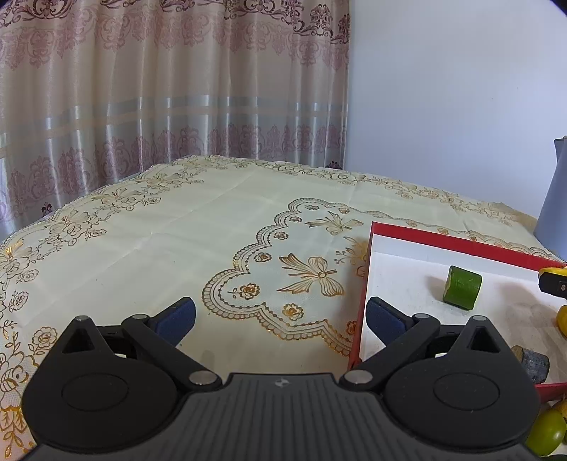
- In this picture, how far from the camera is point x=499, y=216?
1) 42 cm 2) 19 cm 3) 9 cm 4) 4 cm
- 1)
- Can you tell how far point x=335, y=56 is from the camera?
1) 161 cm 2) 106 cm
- 2)
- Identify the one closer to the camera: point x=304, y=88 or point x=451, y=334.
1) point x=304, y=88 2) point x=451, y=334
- 2)
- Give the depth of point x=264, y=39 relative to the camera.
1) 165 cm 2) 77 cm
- 2)
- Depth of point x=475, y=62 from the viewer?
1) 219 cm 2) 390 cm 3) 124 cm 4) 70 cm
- 4)
